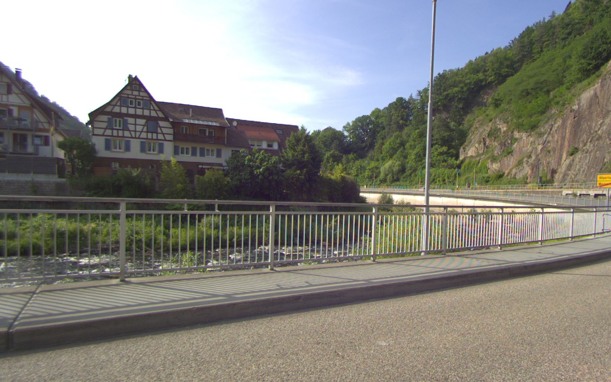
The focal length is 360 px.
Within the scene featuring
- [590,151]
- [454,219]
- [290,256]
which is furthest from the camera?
[590,151]

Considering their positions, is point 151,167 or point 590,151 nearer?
point 151,167

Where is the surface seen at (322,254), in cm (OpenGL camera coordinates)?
(33, -121, -716)

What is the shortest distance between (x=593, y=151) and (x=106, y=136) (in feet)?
297

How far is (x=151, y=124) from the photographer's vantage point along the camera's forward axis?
4716 centimetres

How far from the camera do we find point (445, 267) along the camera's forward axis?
23.1 ft

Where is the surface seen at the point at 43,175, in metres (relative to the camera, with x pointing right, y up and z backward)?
(-27.52, 1.58, -39.52)

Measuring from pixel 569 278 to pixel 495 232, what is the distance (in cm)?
311

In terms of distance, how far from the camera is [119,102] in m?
45.4

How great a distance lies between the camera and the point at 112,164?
48.3m

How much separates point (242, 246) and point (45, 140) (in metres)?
49.5

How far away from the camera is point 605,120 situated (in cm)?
7515

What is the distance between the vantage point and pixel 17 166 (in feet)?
128

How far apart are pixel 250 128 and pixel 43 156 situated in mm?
32542

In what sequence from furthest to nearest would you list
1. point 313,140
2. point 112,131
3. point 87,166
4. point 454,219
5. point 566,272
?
point 313,140 > point 112,131 > point 87,166 > point 454,219 > point 566,272

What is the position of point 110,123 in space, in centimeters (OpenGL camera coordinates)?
(-2353, 782, -4517)

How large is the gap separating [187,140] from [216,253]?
46.6 metres

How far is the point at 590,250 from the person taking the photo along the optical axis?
10284 millimetres

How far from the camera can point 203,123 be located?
166ft

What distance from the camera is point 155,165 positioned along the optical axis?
157 feet

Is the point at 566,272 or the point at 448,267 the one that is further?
the point at 566,272

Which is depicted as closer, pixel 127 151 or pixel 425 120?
pixel 425 120

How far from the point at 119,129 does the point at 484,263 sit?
4715 centimetres
